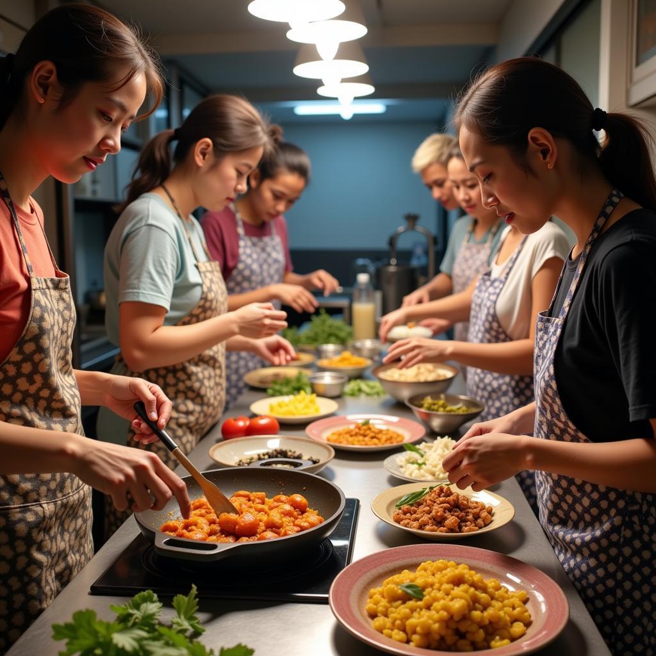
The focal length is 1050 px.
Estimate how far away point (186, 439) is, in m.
2.19
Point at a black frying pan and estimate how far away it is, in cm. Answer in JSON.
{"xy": [250, 483], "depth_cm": 178.5}
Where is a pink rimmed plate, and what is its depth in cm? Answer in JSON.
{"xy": [375, 419], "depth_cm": 226.1}
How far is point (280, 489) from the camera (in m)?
1.77
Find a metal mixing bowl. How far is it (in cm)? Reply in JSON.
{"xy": [414, 387], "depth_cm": 239.9}
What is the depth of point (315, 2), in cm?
195.9
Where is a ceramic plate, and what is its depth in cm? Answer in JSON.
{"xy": [483, 496], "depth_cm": 177.8}
